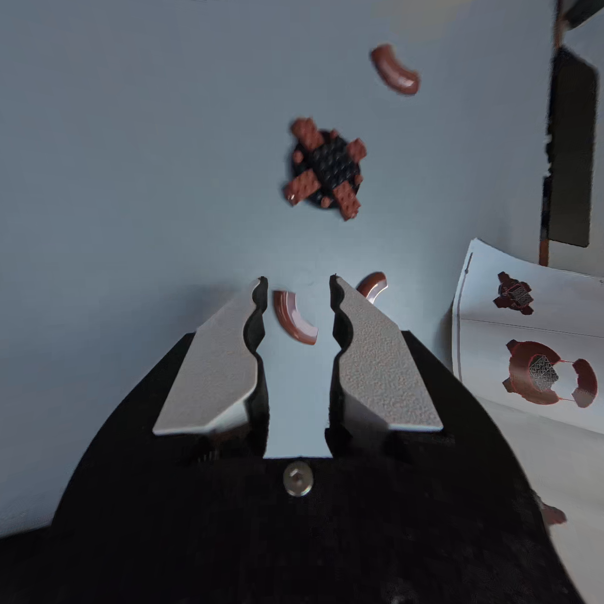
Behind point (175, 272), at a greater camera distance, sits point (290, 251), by 0.030 metres.
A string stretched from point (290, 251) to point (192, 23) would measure 0.172 metres.
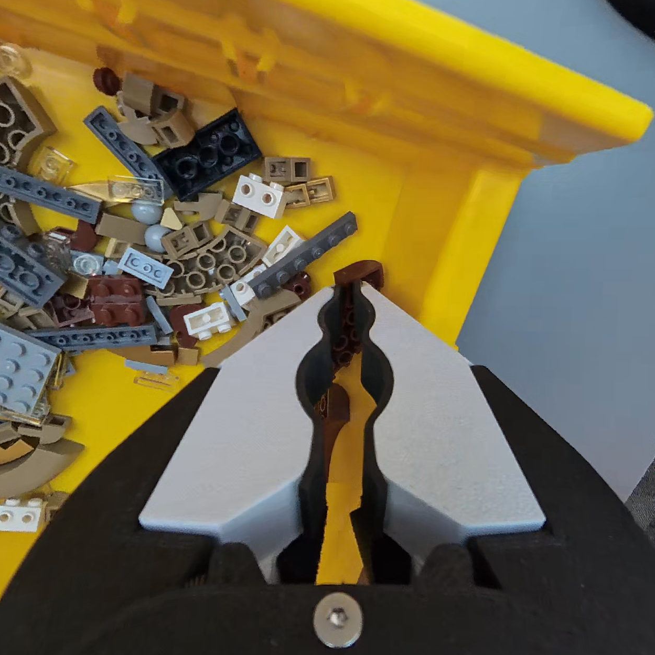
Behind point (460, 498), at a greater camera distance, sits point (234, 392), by 0.024 metres.
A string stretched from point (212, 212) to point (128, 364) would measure 0.069 metres.
